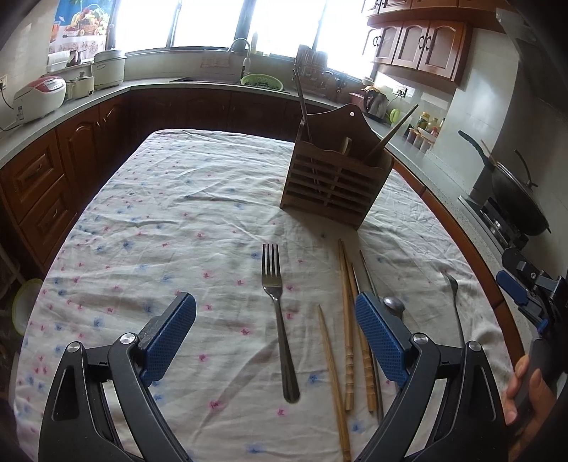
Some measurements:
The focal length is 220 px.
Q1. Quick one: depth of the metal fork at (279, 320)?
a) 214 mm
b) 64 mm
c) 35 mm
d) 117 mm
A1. a

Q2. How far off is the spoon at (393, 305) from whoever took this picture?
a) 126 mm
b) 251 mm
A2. b

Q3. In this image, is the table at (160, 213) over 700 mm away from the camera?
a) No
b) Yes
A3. a

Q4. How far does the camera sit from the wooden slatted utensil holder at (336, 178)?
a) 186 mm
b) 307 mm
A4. b

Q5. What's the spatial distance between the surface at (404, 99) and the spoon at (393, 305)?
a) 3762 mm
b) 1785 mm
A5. b

